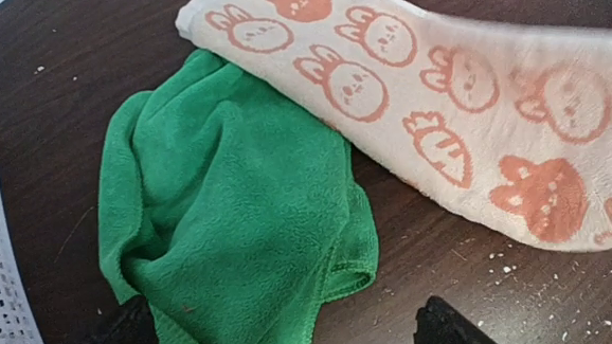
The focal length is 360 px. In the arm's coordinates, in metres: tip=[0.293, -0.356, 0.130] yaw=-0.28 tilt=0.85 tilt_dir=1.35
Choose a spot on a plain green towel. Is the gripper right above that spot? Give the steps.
Plain green towel: at (232, 232)
Spot straight below the gripper: (297, 304)
Error right in the image ≈ -0.029 m
Error up in the image ≈ 0.034 m
Image right, in the arm's axes = (cos(yaw), sin(yaw)) = (cos(-0.28), sin(-0.28)) = (0.961, -0.276)
Image up, in the arm's axes = (-sin(yaw), cos(yaw)) = (0.276, 0.961)
Move = error right × image right + error up × image up = -0.029 × (0.961, -0.276) + 0.034 × (0.276, 0.961) = (-0.018, 0.041) m
Target = tip + move = (0.293, -0.356) + (-0.018, 0.041) = (0.275, -0.315) m
Length of the move = √((-0.018)² + 0.041²) = 0.045 m
Lined up (within 0.02 m)? 0.045 ≥ 0.02, so no
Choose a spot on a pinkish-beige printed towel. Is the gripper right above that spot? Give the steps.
Pinkish-beige printed towel: at (432, 137)
Spot straight below the gripper: (297, 304)
Error right in the image ≈ 0.091 m
Error up in the image ≈ 0.100 m
Image right, in the arm's axes = (cos(yaw), sin(yaw)) = (cos(-0.28), sin(-0.28)) = (0.961, -0.276)
Image up, in the arm's axes = (-sin(yaw), cos(yaw)) = (0.276, 0.961)
Move = error right × image right + error up × image up = 0.091 × (0.961, -0.276) + 0.100 × (0.276, 0.961) = (0.115, 0.071) m
Target = tip + move = (0.293, -0.356) + (0.115, 0.071) = (0.408, -0.285) m
Length of the move = √(0.115² + 0.071²) = 0.135 m
Lined up (within 0.02 m)? 0.135 ≥ 0.02, so no
